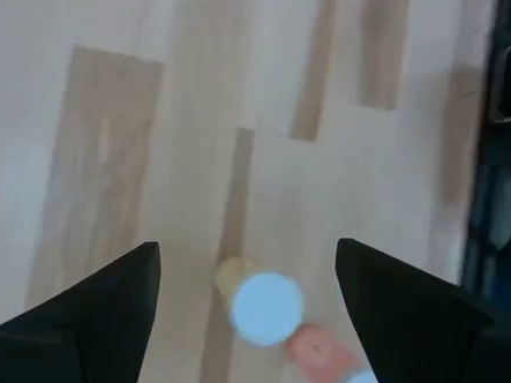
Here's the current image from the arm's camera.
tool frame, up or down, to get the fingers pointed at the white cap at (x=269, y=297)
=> down
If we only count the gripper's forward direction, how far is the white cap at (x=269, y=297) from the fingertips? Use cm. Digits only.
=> 1.9
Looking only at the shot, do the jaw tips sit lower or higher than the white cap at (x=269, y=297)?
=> higher
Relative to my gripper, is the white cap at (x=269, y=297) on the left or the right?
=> right
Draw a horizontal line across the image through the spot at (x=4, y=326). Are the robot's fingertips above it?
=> yes
